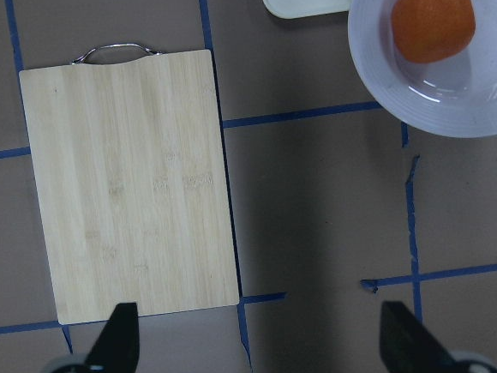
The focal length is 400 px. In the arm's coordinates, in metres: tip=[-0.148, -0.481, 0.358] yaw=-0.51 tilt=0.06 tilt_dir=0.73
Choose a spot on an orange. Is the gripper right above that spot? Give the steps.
Orange: at (433, 14)
Going straight down, the gripper lands at: (231, 197)
Error right in the picture ≈ 0.197 m
Error up in the picture ≈ 0.191 m
Picture right, in the arm's axes = (cos(yaw), sin(yaw)) = (cos(-0.51), sin(-0.51)) = (0.873, -0.488)
Picture up, in the arm's axes = (-sin(yaw), cos(yaw)) = (0.488, 0.873)
Move = error right * picture right + error up * picture up = 0.197 * (0.873, -0.488) + 0.191 * (0.488, 0.873) = (0.265, 0.071) m
Target = tip + move = (-0.148, -0.481) + (0.265, 0.071) = (0.117, -0.410) m
Distance to move = sqrt(0.265^2 + 0.071^2) = 0.274 m
Lined up (within 0.02 m)? 0.274 >= 0.02, so no
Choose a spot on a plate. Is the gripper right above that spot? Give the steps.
Plate: at (446, 97)
Going straight down, the gripper lands at: (231, 197)
Error right in the picture ≈ 0.246 m
Error up in the picture ≈ 0.118 m
Picture right, in the arm's axes = (cos(yaw), sin(yaw)) = (cos(-0.51), sin(-0.51)) = (0.873, -0.488)
Picture up, in the arm's axes = (-sin(yaw), cos(yaw)) = (0.488, 0.873)
Move = error right * picture right + error up * picture up = 0.246 * (0.873, -0.488) + 0.118 * (0.488, 0.873) = (0.272, -0.017) m
Target = tip + move = (-0.148, -0.481) + (0.272, -0.017) = (0.124, -0.498) m
Distance to move = sqrt(0.272^2 + (-0.017)^2) = 0.273 m
Lined up (within 0.02 m)? 0.273 >= 0.02, so no
